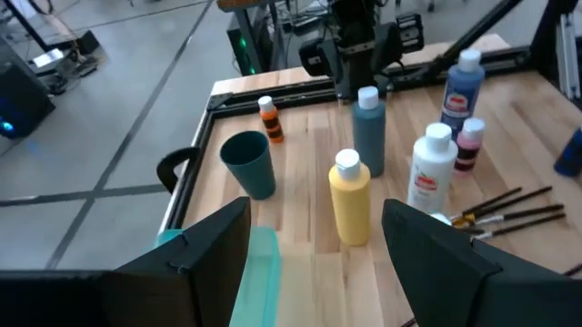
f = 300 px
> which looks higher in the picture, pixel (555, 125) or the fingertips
pixel (555, 125)
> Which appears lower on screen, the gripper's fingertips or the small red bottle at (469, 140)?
the gripper's fingertips
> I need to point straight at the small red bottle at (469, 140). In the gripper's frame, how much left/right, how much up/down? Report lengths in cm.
right 24.7 centimeters, down 5.5 centimeters
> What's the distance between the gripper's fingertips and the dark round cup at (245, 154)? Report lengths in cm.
around 42.8 centimeters
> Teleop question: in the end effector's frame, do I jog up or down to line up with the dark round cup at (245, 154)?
down
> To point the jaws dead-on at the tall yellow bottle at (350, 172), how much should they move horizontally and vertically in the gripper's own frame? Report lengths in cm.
right 5.4 centimeters, down 6.5 centimeters
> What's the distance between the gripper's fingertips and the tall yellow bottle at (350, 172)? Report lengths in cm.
around 23.0 centimeters
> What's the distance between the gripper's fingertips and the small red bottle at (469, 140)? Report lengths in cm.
around 40.8 centimeters
